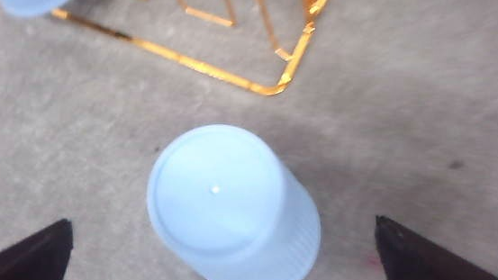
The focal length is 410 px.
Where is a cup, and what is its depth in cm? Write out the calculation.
Location: (229, 209)
Edges: (185, 262), (283, 165)
Size in the image = sqrt((283 - 185)^2 + (262 - 165)^2) = 138 px
Actual size: about 5.3 cm
Distance = focal length * actual size / size in the image = 410 * 5.3 / 138 = 15.7 cm
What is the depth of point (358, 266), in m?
0.239
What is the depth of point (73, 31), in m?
0.348
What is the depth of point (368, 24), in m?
0.294
